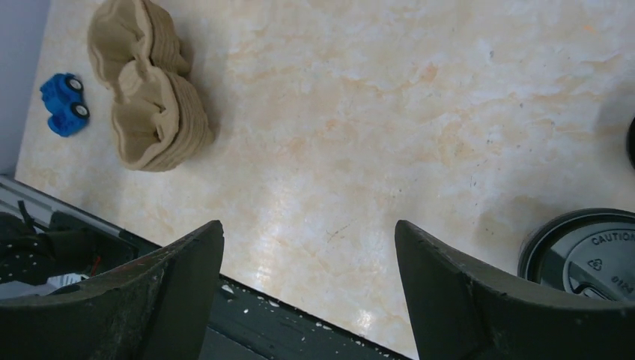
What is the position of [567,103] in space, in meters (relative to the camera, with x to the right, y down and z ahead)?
(0.218, -0.069, 0.279)

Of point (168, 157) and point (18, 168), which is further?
point (18, 168)

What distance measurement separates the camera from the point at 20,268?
385mm

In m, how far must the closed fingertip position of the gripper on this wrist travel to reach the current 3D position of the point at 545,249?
0.152

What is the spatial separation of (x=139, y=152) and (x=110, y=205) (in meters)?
0.171

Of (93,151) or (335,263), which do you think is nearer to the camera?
(335,263)

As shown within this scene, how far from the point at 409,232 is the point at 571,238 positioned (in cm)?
13.0

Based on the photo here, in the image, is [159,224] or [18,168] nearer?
[159,224]

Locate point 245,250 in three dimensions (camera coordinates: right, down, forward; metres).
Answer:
(-0.087, 0.083, 0.394)

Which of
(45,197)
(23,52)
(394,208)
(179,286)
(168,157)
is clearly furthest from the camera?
(23,52)

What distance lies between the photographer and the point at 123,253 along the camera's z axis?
460 mm

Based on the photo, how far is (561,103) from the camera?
0.280 m

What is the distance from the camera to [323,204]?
359mm

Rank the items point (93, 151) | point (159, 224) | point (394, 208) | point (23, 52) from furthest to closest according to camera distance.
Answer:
1. point (23, 52)
2. point (93, 151)
3. point (159, 224)
4. point (394, 208)

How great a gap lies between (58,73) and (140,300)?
2.195 feet

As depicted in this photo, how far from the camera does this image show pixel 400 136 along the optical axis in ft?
1.087

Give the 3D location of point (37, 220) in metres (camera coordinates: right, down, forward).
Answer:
(-0.482, 0.066, 0.549)

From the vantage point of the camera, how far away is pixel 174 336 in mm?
96

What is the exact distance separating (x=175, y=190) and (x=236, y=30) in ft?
0.745

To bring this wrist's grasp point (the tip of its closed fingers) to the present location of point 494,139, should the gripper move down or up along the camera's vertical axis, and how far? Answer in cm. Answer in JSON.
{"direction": "up", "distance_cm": 6.0}

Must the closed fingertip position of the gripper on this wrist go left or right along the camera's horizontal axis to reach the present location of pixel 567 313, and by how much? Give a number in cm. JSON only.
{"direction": "right", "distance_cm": 4.2}

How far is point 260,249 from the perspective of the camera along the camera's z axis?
38.7cm

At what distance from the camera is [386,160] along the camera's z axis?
0.336m

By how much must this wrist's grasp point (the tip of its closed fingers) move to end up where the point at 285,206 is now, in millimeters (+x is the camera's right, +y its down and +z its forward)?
(-33, 8, 228)

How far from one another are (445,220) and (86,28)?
24.85 inches

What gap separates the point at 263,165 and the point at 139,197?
0.213 m

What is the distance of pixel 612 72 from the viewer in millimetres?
268
